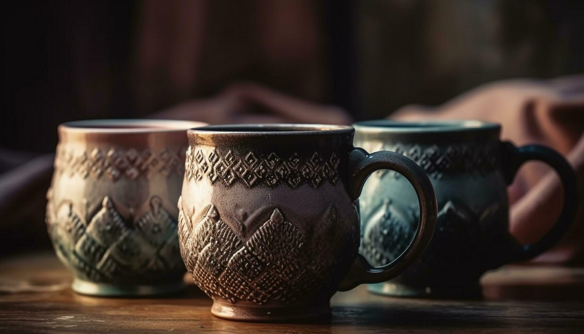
Q: Any idea how wide the teal blue mug near (x=458, y=199) is?
1) 19 centimeters
2) 7 centimeters
3) 4 centimeters
4) 12 centimeters
A: 4
Q: Let's figure out how wide the mug handle near (x=423, y=226) is.
1) 4 centimeters
2) 9 centimeters
3) 17 centimeters
A: 1
Q: In this image, is the stoneware mug near (x=283, y=217) narrower than 23 centimeters?
1) Yes
2) No
A: 1
Q: What's the z-distance of the teal blue mug near (x=458, y=199) from the camera?
1) 16 centimeters
2) 65 centimeters
3) 32 centimeters
4) 8 centimeters
A: 2
